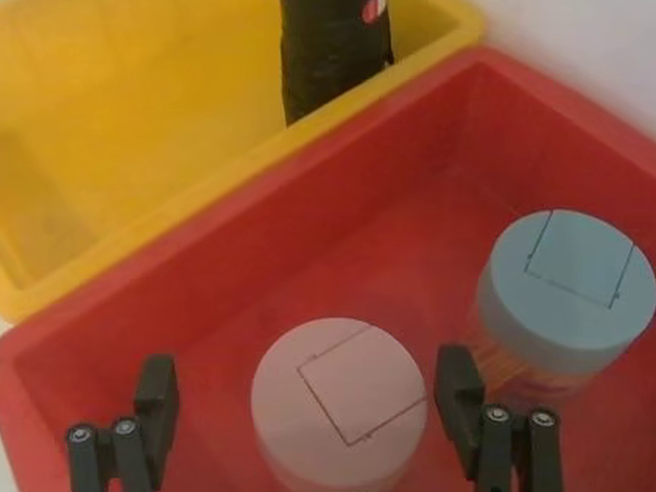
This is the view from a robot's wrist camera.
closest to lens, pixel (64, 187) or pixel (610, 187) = pixel (610, 187)
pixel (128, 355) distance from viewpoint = 0.232 metres
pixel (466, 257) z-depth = 0.287 metres
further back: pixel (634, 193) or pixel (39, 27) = pixel (39, 27)
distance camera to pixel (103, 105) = 0.347 metres
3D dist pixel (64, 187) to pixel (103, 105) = 0.061 metres
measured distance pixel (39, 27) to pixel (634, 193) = 0.290 metres
